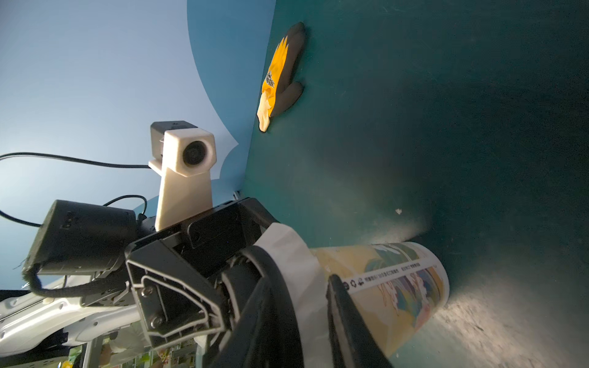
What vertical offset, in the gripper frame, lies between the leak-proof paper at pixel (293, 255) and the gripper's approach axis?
Up: 0.010 meters
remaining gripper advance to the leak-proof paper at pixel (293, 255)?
0.015 meters
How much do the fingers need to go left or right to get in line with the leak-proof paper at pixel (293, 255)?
Left: 0.005 meters
